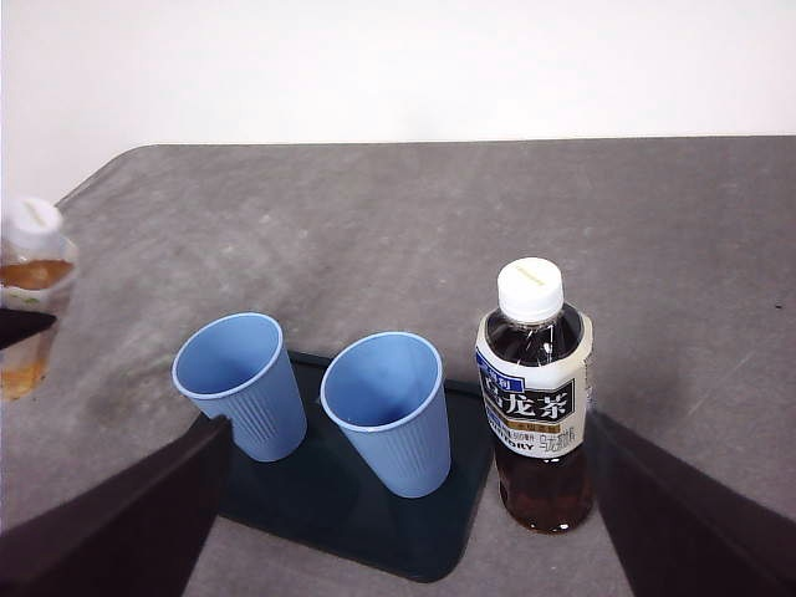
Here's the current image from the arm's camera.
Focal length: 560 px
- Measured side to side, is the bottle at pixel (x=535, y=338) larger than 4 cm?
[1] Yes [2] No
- [1]
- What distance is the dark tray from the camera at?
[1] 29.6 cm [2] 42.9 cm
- [2]
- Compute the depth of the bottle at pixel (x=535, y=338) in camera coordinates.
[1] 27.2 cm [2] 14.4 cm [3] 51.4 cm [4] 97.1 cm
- [1]
